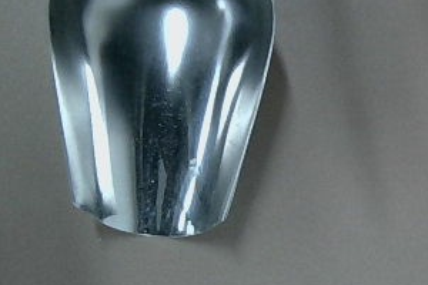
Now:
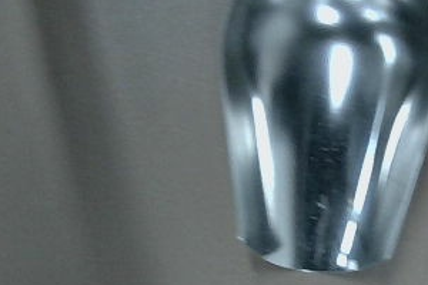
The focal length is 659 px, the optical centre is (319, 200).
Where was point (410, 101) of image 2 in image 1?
[243, 65]
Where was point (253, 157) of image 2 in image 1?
[86, 121]
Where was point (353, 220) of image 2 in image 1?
[193, 182]
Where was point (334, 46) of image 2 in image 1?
[169, 9]
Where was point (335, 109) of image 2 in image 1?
[173, 72]
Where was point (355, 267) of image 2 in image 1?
[194, 231]
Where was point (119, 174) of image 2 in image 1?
out of view
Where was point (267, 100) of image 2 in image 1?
[99, 64]
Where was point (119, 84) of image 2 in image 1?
out of view
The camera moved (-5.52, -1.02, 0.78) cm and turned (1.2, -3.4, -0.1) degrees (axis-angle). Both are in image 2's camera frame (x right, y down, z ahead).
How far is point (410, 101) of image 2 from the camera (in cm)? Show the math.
Same point in image 1: (243, 65)
Lens distortion: small
Without the rotation = (243, 65) rotated by (-1.2, 3.4, 0.1) degrees = (283, 80)
Disparity in x = 283 - 410 = -127 px
Pixels from centre = 283 - 319 = -36 px
Depth = (focal length × move right - pixels from centre × move ahead) / disparity = (659 × (-5.52) - (-36) × 0.78) / (-127) = (-3637.68 - (-28.08)) / (-127) = -3609.6 / (-127) = 28.4 cm
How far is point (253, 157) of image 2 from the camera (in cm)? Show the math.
Same point in image 1: (86, 121)
Lens distortion: small
Without the rotation = (86, 121) rotated by (-1.2, 3.4, 0.1) degrees = (130, 136)
Disparity in x = 130 - 253 = -123 px
Pixels from centre = 130 - 319 = -189 px
Depth = (focal length × move right - pixels from centre × move ahead) / disparity = (659 × (-5.52) - (-189) × 0.78) / (-123) = (-3637.68 - (-147.42)) / (-123) = -3490.26 / (-123) = 28.4 cm
